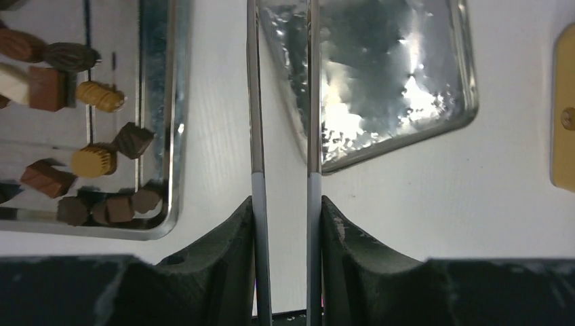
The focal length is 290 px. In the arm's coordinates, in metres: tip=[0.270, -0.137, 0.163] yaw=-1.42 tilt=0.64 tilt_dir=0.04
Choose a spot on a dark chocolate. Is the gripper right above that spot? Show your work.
Dark chocolate: pixel (70, 57)
Spot straight below the gripper: (276, 146)
Gap right in the picture: about -0.171 m
Gap up in the picture: about 0.082 m
Picture right, in the arm's axes = (cos(yaw), sin(yaw)) = (cos(-1.42), sin(-1.42)) = (0.150, -0.989)
Picture up, in the arm's axes = (-sin(yaw), cos(yaw)) = (0.989, 0.150)
Move = gap right * picture right + gap up * picture up = -0.171 * (0.150, -0.989) + 0.082 * (0.989, 0.150) = (0.055, 0.181) m
New position = tip + move = (0.270, -0.137) + (0.055, 0.181) = (0.325, 0.044) m
Distance to move = sqrt(0.055^2 + 0.181^2) = 0.189 m
Lined up (within 0.02 m)? 0.189 >= 0.02, so no
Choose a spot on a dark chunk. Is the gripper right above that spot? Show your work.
Dark chunk: pixel (134, 137)
Spot straight below the gripper: (276, 146)
Gap right in the picture: about -0.131 m
Gap up in the picture: about 0.013 m
Picture right, in the arm's axes = (cos(yaw), sin(yaw)) = (cos(-1.42), sin(-1.42)) = (0.150, -0.989)
Picture up, in the arm's axes = (-sin(yaw), cos(yaw)) = (0.989, 0.150)
Move = gap right * picture right + gap up * picture up = -0.131 * (0.150, -0.989) + 0.013 * (0.989, 0.150) = (-0.007, 0.132) m
New position = tip + move = (0.270, -0.137) + (-0.007, 0.132) = (0.263, -0.005) m
Distance to move = sqrt((-0.007)^2 + 0.132^2) = 0.132 m
Lined up (within 0.02 m)? 0.132 >= 0.02, so no
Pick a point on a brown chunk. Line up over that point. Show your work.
Brown chunk: pixel (49, 180)
Spot straight below the gripper: (276, 146)
Gap right in the picture: about -0.210 m
Gap up in the picture: about -0.025 m
Picture right, in the arm's axes = (cos(yaw), sin(yaw)) = (cos(-1.42), sin(-1.42)) = (0.150, -0.989)
Picture up, in the arm's axes = (-sin(yaw), cos(yaw)) = (0.989, 0.150)
Move = gap right * picture right + gap up * picture up = -0.210 * (0.150, -0.989) + (-0.025) * (0.989, 0.150) = (-0.056, 0.204) m
New position = tip + move = (0.270, -0.137) + (-0.056, 0.204) = (0.214, 0.067) m
Distance to move = sqrt((-0.056)^2 + 0.204^2) = 0.212 m
Lined up before moving (within 0.02 m)? 0.212 >= 0.02, so no
